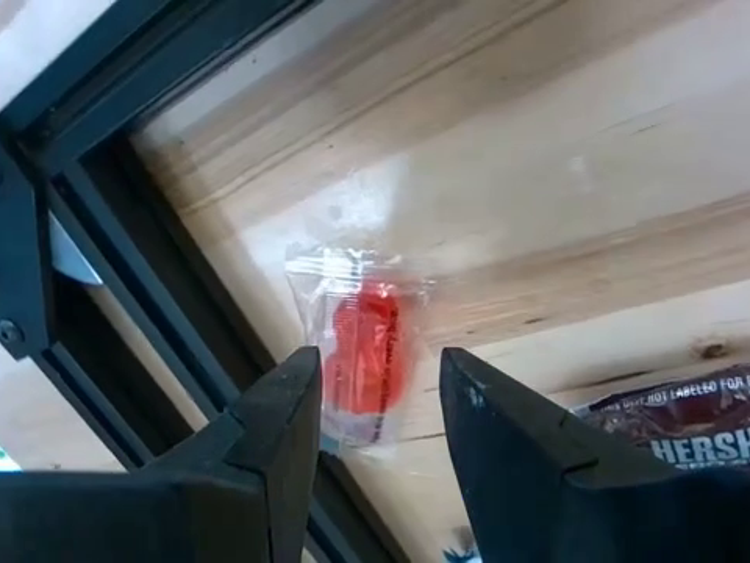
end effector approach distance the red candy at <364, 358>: 32 mm.
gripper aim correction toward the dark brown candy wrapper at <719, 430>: Right: 76 mm / down: 14 mm.
